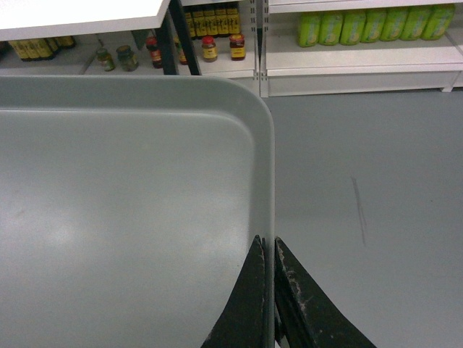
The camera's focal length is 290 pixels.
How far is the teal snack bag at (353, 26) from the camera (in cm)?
145.0
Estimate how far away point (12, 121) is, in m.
0.149
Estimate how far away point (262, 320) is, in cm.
6.4
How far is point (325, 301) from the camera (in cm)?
6.9
